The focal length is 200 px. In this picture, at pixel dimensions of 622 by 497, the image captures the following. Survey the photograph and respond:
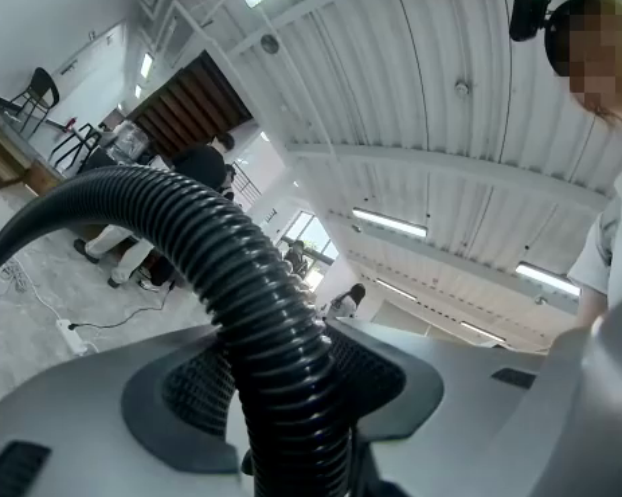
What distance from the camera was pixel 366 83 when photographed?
1.605m

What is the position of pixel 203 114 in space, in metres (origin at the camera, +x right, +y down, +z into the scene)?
(-1.793, -2.271, 2.702)

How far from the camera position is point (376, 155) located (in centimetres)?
221.7

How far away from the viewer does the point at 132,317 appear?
4.049 ft

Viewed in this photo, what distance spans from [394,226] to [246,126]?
2836mm

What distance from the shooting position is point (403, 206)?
295.4cm

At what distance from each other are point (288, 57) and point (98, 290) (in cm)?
269.8

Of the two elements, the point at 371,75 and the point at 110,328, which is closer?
the point at 110,328

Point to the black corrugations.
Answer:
(255, 304)

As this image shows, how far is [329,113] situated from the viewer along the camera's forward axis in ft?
7.171

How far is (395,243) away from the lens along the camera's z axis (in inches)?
144.73

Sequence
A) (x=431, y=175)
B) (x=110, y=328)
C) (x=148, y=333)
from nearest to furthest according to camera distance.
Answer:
(x=110, y=328), (x=148, y=333), (x=431, y=175)

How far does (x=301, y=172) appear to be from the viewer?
11.387 feet

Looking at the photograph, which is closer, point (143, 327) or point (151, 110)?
point (143, 327)

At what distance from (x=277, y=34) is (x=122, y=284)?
9.252ft

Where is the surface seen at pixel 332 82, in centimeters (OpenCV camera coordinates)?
(28.6, -174.3, 175.7)

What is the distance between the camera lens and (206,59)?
6.116ft

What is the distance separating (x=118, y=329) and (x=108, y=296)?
0.370 meters
